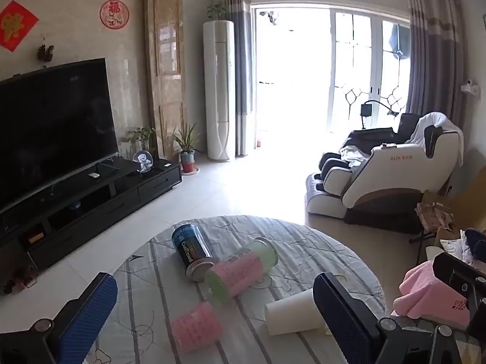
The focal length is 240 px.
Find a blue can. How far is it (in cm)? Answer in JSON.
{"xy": [187, 240], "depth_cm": 45.3}
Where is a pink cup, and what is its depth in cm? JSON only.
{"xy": [198, 328], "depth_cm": 30.0}
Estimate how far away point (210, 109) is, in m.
2.588
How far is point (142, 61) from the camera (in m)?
1.877
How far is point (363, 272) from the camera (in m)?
0.419
